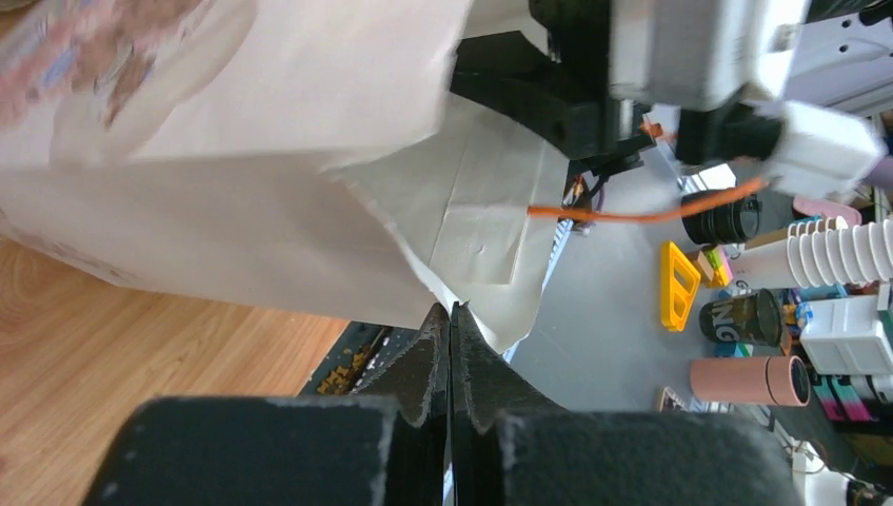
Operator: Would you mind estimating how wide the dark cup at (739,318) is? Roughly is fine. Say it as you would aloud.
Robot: seven centimetres
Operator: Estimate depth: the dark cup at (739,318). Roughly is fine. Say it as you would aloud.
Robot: sixty-nine centimetres
